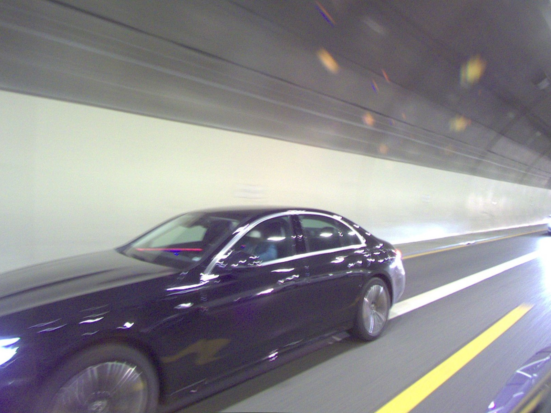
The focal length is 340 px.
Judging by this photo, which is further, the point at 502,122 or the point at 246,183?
the point at 502,122

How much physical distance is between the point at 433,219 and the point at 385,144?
5.41 meters

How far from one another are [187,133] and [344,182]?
5.76 metres

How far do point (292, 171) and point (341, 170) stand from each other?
7.06 feet

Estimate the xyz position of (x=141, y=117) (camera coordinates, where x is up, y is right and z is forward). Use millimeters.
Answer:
(1607, -2517, 6217)

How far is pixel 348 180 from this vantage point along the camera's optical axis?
1113cm

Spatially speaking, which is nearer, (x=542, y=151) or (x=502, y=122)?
(x=502, y=122)

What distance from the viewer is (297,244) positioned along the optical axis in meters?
4.92

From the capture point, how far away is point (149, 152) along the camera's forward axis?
21.3 feet

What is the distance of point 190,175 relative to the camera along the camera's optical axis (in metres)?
7.20

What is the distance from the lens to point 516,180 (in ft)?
79.2

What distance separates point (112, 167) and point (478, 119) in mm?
14870

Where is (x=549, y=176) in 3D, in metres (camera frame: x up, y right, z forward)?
(2.43, 22.33, 29.57)

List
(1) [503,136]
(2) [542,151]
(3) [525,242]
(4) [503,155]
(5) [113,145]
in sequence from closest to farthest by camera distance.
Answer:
(5) [113,145] < (3) [525,242] < (1) [503,136] < (4) [503,155] < (2) [542,151]

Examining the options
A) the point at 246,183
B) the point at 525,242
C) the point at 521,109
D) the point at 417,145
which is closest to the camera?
the point at 246,183

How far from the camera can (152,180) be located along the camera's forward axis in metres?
6.62

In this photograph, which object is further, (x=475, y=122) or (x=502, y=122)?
(x=502, y=122)

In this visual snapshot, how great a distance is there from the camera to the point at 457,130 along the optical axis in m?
14.6

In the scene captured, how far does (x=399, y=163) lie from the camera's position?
13042 mm

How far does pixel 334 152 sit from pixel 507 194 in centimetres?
1895

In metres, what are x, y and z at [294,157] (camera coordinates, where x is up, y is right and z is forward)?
(1.28, 0.50, 9.24)

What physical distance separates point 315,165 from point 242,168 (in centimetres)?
261

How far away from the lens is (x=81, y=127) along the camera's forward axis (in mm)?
5601
